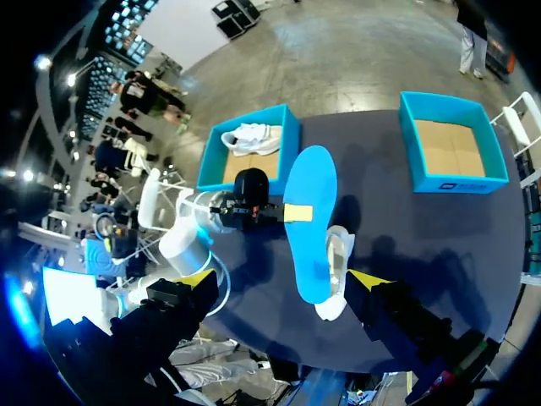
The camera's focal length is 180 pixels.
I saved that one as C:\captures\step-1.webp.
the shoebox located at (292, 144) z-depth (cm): 60.5
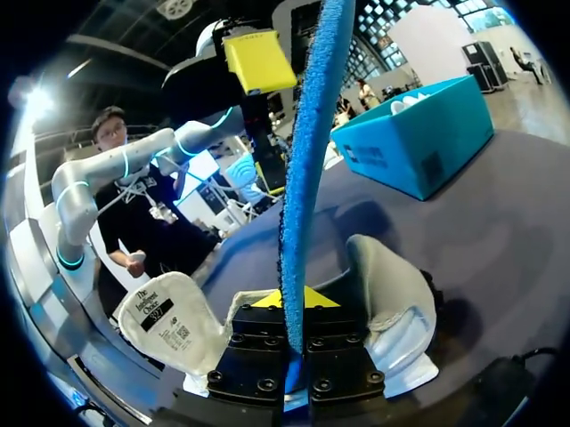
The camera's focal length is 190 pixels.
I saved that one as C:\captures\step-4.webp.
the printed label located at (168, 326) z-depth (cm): 10.4
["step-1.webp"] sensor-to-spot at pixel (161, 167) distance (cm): 283.8
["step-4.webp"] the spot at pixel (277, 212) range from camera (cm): 71.9
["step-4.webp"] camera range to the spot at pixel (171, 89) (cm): 11.4
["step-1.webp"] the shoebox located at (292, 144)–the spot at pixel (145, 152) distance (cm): 250.0
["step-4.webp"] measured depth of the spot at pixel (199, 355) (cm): 11.5
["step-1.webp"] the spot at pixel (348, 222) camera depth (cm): 52.9
